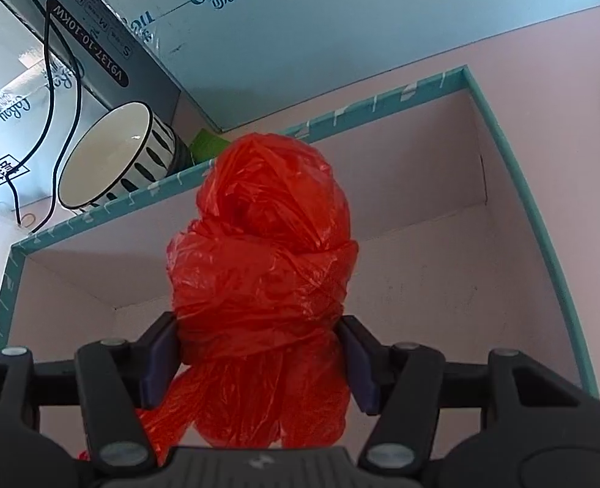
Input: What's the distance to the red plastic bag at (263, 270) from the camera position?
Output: Approximately 11.7 centimeters.
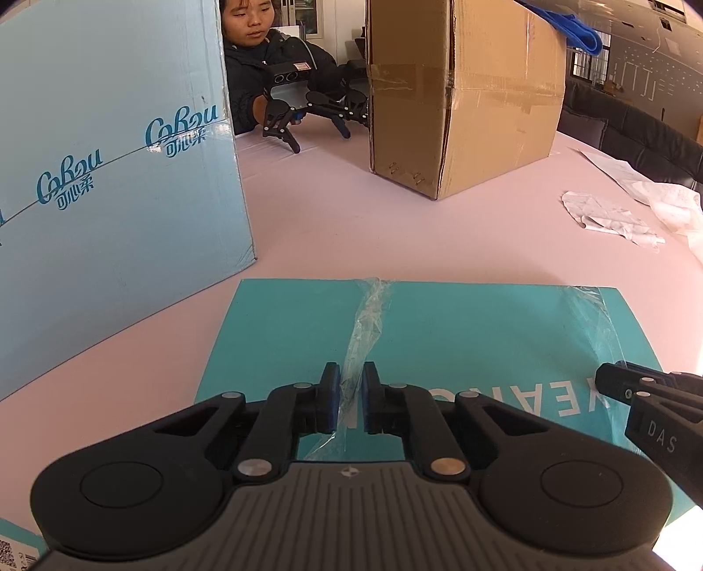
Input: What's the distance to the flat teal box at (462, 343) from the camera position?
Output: Approximately 18.1 centimeters.
